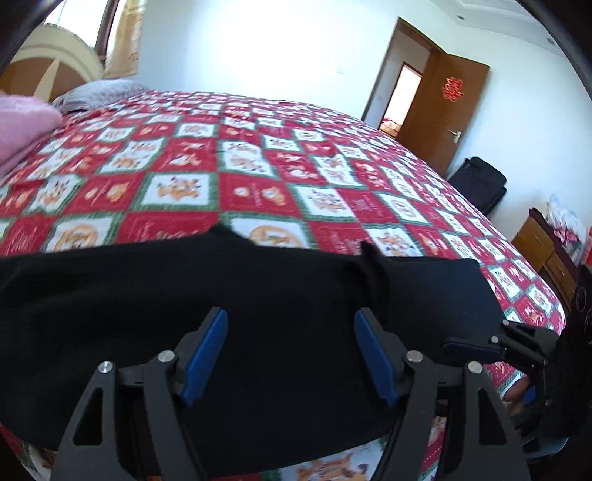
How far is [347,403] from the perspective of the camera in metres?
0.114

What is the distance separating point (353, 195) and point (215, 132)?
30.7 cm

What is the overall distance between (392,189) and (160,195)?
1.417 ft

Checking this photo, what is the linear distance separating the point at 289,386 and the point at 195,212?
6.91 inches

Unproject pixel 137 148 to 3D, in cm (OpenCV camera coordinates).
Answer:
(-25.9, -17.7, 29.4)

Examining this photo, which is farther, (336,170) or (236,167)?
(336,170)

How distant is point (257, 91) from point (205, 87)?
0.496 metres

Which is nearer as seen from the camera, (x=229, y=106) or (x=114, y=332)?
(x=114, y=332)

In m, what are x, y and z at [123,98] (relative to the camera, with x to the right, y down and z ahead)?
(-0.778, -0.722, 0.654)

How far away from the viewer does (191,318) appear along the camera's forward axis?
11.8 centimetres

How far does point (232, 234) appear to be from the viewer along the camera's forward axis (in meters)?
0.164

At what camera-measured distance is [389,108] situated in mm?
3480

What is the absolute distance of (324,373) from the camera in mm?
123

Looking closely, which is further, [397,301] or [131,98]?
[131,98]

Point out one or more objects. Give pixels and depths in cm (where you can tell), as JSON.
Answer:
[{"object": "open brown door", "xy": [444, 110], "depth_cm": 178.6}, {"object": "wooden cabinet", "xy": [544, 248]}, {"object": "black suitcase", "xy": [481, 184]}]

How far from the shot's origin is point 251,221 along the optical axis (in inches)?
8.70

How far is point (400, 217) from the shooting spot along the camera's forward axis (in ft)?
1.115

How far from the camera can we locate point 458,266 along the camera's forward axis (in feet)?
0.764
